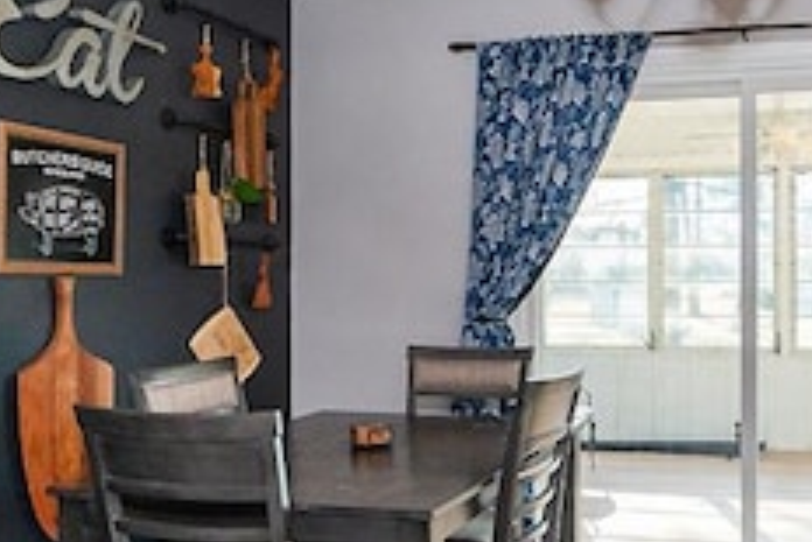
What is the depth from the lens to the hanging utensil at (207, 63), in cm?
370.7
